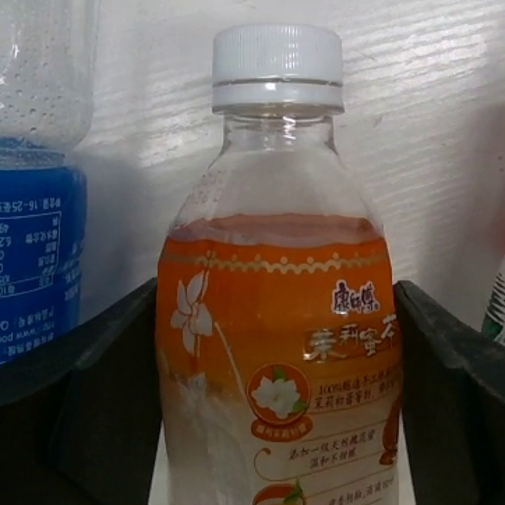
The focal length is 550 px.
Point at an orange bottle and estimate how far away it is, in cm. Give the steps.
Location: (276, 225)
Edge pixels: (158, 292), (392, 292)
Apparent size = 392 - 158 = 234 px
Actual size ≈ 5.0 cm
Depth = focal length * actual size / apparent size = 550 * 5.0 / 234 = 11.8 cm
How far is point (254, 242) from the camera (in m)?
0.106
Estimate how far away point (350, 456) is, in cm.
10.9
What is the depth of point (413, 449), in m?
0.122
